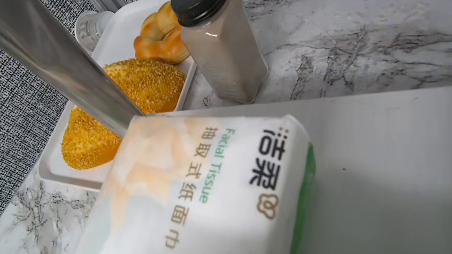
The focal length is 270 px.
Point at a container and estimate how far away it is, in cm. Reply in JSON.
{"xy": [216, 33], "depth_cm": 20.4}
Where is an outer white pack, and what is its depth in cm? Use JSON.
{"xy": [189, 238], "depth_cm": 9.5}
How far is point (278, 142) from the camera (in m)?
0.097
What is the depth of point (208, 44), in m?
0.215
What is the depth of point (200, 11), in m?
0.196
